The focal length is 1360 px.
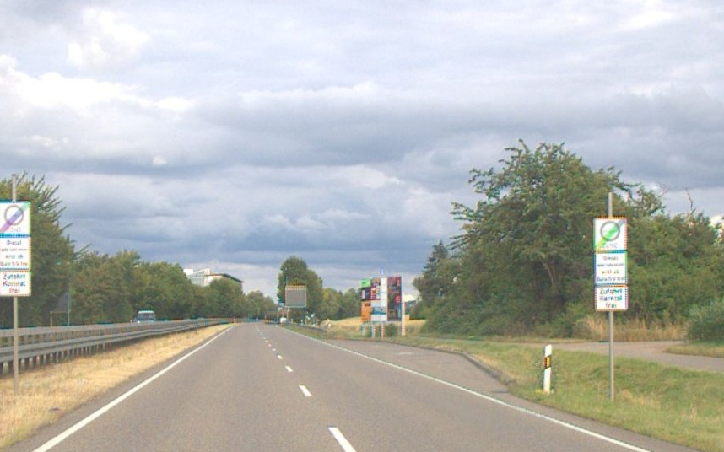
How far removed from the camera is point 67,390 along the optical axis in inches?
1057

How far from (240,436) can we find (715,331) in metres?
29.8

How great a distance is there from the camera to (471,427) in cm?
1972

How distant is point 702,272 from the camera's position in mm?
60305

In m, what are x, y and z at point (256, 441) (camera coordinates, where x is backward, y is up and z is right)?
(-17.18, -2.61, -1.34)

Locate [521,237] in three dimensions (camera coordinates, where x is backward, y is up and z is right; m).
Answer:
(-71.76, -0.58, 8.35)

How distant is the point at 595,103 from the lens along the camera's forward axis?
85.5 feet

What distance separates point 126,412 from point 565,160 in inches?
2043

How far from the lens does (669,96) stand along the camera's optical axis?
2587 centimetres

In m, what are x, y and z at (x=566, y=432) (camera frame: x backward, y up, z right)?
(-18.77, -2.71, 2.82)

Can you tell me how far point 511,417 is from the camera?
70.6ft

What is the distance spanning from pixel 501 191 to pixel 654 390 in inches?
1628

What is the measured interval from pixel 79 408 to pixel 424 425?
6.05m

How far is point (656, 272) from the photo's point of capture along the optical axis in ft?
200

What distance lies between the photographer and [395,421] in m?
20.6

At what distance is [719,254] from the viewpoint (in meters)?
63.8
